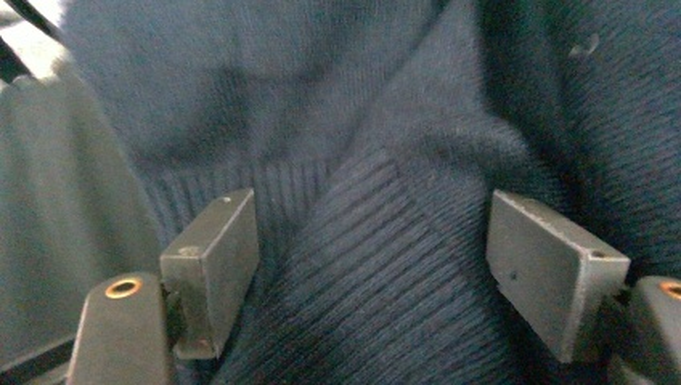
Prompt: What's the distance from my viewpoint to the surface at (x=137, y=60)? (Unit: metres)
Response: 0.091 metres

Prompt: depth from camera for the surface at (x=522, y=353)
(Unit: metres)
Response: 0.086 metres

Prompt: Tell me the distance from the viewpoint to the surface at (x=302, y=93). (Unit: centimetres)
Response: 11.4 centimetres

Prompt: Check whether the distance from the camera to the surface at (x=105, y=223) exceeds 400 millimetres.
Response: no

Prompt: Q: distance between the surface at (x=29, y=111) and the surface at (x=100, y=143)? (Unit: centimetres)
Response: 5.3 centimetres

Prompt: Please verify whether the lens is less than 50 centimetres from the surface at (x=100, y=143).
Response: yes

